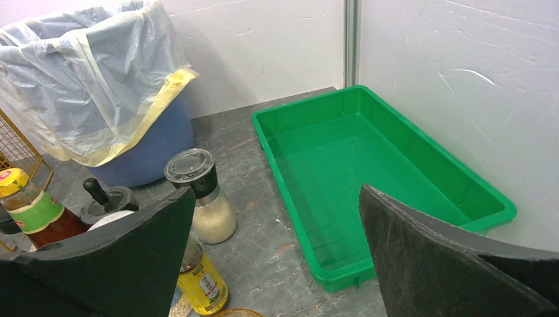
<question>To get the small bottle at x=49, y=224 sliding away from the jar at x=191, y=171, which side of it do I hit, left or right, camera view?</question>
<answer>right</answer>
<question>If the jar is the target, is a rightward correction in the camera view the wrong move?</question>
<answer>yes</answer>
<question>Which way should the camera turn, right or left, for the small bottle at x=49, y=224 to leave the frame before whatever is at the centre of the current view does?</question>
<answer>right</answer>
